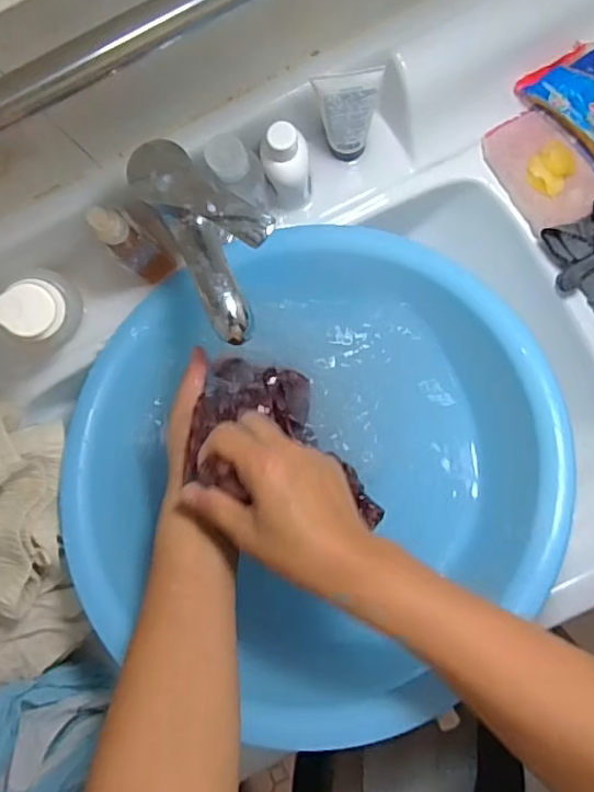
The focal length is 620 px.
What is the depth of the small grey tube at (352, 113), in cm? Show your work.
Opposite edges: (348, 71), (348, 162)
Real span ≈ 7.2 cm
Apparent span = 162 − 71 = 91 px
Depth = focal length × real span / apparent span = 620 × 7.2 / 91 = 49.1 cm
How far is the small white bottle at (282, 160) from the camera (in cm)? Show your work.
Opposite edges: (274, 122), (302, 208)
Real span ≈ 7.3 cm
Apparent span = √((302 − 274)² + (208 − 122)²) = 90 px
Depth = focal length × real span / apparent span = 620 × 7.3 / 90 = 50.3 cm
